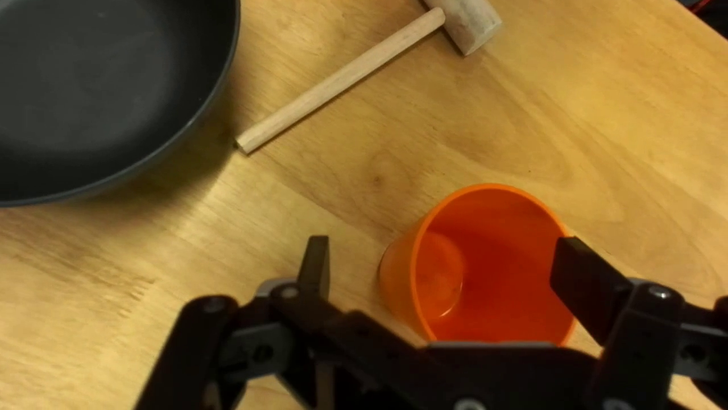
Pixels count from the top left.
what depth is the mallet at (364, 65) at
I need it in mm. 251
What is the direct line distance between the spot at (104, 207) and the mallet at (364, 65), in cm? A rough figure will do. 16
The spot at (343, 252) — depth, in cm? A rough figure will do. 24
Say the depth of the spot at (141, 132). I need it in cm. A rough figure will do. 22
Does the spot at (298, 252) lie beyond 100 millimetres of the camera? yes
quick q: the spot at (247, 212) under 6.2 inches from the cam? no
